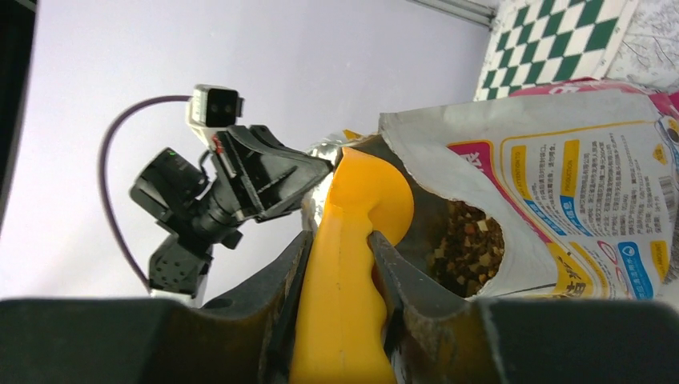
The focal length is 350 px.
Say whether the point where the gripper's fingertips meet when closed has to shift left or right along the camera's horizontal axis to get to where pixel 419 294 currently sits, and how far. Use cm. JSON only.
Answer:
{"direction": "right", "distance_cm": 1.9}

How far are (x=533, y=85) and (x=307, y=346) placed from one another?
597 millimetres

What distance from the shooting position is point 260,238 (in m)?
0.81

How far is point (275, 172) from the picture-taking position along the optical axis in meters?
0.33

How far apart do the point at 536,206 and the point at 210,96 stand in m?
0.32

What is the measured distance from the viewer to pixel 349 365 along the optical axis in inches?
2.78

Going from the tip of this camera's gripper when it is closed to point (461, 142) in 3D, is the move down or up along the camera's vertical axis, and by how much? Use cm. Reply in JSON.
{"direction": "up", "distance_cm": 5.5}

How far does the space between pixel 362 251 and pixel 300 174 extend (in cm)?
20.9

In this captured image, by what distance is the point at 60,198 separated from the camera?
758mm

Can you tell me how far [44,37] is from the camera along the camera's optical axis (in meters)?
0.72

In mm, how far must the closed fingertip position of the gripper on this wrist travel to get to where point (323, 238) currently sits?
25

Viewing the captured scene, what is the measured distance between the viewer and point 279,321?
0.08m

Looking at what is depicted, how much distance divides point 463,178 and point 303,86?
64.9 cm

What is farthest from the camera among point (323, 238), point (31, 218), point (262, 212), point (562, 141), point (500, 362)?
point (31, 218)

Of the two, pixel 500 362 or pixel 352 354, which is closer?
pixel 500 362

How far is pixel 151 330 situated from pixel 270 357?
4.1 cm

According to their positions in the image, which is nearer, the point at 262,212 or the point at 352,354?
the point at 352,354

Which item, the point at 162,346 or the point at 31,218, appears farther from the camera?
the point at 31,218

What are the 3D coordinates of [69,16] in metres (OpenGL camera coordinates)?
(-0.575, 0.378, -0.720)

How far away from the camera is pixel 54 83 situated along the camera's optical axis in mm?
731

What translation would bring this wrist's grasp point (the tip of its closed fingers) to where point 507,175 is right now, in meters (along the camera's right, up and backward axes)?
(0.115, 0.032, -0.091)

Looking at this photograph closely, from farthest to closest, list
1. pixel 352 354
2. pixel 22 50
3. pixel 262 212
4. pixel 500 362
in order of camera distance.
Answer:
pixel 22 50 > pixel 262 212 > pixel 352 354 > pixel 500 362

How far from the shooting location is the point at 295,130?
0.80m

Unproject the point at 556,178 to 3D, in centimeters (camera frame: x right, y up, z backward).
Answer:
(15.2, 1.3, -24.5)

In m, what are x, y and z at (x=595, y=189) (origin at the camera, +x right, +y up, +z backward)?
(0.179, 0.005, -0.243)

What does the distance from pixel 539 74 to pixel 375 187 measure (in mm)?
497

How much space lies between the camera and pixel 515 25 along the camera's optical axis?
644 mm
